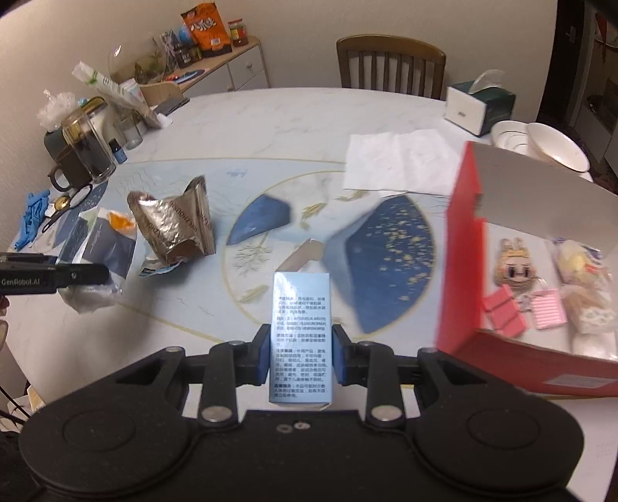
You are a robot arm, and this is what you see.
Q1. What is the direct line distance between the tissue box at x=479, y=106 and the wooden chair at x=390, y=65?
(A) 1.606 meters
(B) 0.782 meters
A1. B

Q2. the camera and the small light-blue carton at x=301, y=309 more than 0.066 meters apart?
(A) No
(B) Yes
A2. B

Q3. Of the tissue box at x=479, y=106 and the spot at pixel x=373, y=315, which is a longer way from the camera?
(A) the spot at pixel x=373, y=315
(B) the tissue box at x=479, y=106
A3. B

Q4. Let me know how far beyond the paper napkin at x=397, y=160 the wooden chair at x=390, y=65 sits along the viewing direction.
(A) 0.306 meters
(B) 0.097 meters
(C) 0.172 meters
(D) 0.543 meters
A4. D

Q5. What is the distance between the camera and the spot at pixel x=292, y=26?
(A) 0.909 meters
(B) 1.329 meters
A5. A

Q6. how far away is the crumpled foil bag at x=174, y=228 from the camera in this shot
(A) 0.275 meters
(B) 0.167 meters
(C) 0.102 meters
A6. A

